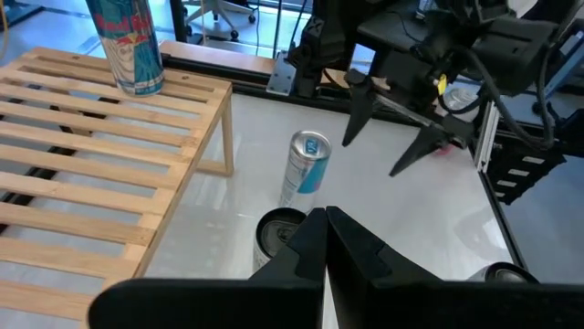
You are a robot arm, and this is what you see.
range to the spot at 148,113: 317 millimeters
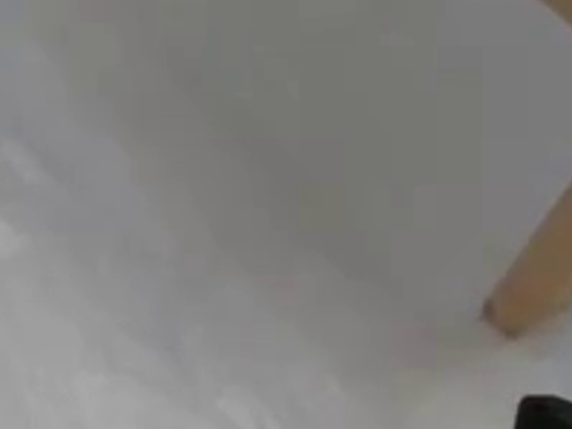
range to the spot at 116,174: 431 millimeters
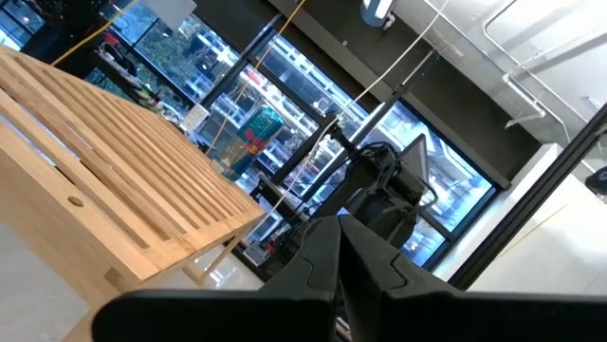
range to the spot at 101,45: 2186 millimeters
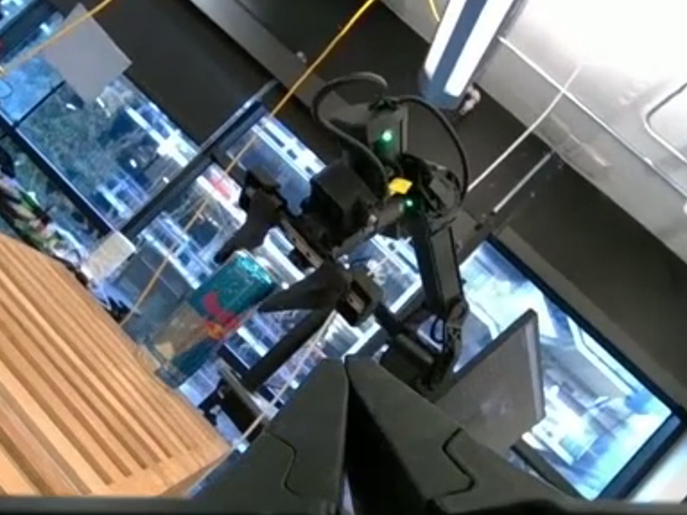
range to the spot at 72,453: 238 millimeters
